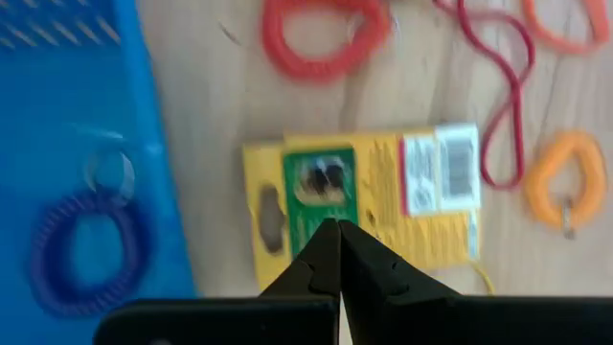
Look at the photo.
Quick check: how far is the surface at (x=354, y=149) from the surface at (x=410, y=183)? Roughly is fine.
3 cm
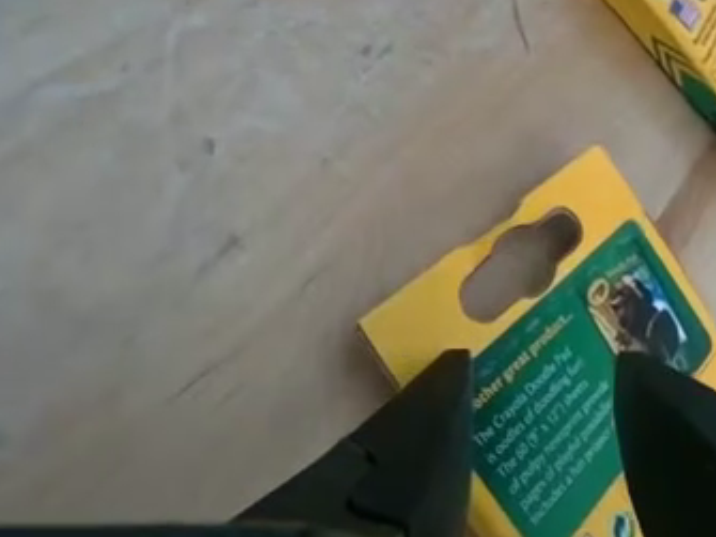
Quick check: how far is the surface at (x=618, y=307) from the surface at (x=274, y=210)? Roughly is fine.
6 cm
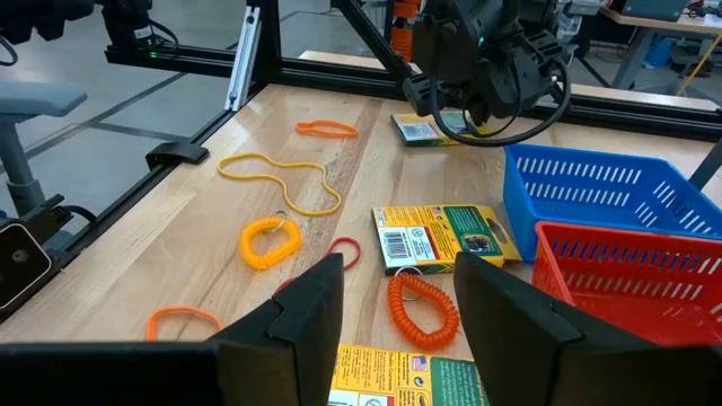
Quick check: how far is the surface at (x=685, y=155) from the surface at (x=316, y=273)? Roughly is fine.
58 cm
